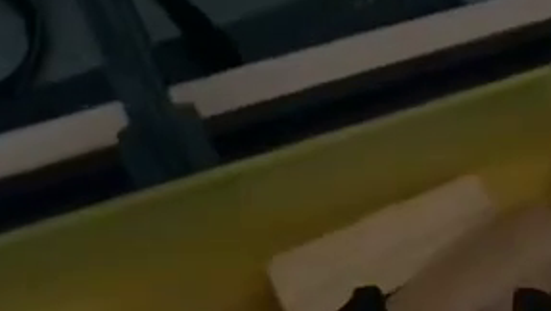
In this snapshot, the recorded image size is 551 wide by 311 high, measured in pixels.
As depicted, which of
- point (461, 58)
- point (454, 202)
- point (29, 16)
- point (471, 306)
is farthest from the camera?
point (29, 16)

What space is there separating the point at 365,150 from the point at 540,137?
7.0 cm

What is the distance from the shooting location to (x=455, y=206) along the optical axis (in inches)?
7.37

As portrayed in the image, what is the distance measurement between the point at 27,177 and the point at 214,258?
61mm

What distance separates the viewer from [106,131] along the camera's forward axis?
0.672 feet

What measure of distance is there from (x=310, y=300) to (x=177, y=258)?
0.130ft

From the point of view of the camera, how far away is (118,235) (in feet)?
0.526

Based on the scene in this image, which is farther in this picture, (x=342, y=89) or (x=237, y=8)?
(x=237, y=8)

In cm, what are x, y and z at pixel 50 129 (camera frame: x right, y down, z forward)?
(-6.7, -0.7, 21.0)

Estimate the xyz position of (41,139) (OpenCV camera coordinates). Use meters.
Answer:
(-0.070, -0.004, 0.208)

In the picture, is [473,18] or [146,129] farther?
[473,18]

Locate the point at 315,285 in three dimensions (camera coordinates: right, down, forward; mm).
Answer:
(12, 38, 181)

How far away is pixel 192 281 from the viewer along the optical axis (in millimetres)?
191

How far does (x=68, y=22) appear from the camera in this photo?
1.185m

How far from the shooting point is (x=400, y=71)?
0.682 feet

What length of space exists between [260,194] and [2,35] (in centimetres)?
113.0

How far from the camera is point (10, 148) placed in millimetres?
208

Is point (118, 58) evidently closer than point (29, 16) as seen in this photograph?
Yes

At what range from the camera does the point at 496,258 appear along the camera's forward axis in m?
0.171

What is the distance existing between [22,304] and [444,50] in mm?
150

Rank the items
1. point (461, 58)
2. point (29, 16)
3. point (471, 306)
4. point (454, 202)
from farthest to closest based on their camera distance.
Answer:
point (29, 16), point (461, 58), point (454, 202), point (471, 306)

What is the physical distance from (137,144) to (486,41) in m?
0.118

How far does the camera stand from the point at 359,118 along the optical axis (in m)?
0.208
